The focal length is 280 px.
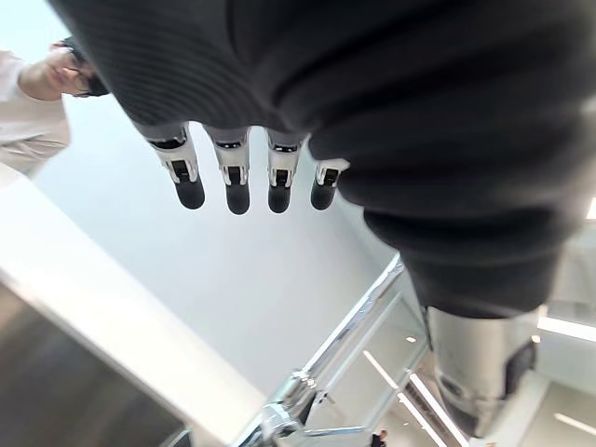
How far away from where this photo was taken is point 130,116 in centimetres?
8.9

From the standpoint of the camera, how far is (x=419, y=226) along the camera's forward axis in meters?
0.074

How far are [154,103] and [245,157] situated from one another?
3.71 inches

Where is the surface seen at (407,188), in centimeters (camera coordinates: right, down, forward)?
(2.3, -0.9, 6.2)

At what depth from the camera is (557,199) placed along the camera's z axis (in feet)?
0.195

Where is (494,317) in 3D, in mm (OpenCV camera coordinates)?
(59, 27, 88)

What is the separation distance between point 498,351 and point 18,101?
50.78 inches

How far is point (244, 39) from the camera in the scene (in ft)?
0.178

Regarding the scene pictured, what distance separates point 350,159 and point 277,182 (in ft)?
0.384

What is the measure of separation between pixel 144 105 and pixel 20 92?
3.940ft

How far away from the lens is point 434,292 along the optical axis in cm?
8.7

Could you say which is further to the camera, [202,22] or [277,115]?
[277,115]

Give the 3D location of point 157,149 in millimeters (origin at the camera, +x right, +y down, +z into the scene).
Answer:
(-64, -35, 123)

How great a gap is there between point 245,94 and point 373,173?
1.62 inches

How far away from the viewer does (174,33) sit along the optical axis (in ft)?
0.187

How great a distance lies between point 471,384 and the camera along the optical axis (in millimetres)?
120

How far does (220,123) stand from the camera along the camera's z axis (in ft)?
0.307

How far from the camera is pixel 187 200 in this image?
17.2 centimetres

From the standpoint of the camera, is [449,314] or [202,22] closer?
[202,22]

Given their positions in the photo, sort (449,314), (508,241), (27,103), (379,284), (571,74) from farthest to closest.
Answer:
(27,103) > (379,284) > (449,314) > (508,241) > (571,74)

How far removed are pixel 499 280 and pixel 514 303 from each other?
1.4cm

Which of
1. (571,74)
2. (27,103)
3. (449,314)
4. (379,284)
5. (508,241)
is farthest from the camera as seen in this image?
(27,103)
